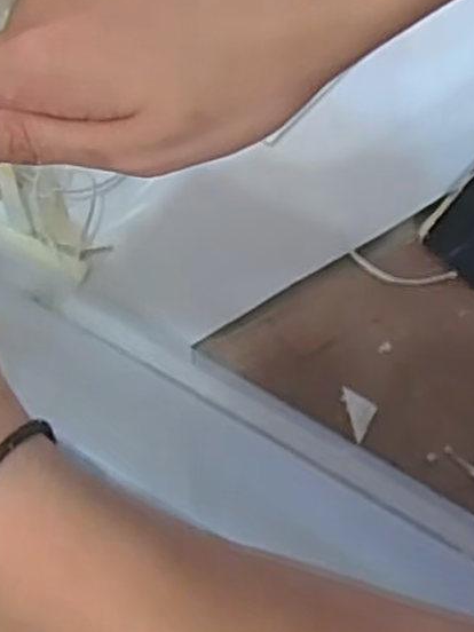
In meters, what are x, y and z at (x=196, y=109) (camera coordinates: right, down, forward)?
(-0.010, -0.054, 0.210)

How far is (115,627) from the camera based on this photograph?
0.181m

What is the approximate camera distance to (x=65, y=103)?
0.690 ft

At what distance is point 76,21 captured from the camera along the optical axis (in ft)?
0.662

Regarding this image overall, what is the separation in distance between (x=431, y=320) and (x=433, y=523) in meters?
0.109

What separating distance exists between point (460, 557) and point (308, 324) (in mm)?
134

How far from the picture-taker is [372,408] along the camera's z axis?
49.0 cm

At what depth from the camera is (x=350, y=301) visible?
19.17 inches

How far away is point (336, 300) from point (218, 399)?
0.099 m

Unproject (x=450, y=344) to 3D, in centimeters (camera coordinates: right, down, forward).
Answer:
(11.9, 1.2, 49.4)

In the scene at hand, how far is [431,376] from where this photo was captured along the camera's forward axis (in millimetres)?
495

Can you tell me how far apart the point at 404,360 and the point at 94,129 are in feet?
1.029

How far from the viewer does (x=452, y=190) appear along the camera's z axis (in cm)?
48.6

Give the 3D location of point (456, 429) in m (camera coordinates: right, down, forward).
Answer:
(0.120, 0.059, 0.498)

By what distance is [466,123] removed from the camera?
505 mm

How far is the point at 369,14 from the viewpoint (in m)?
0.208
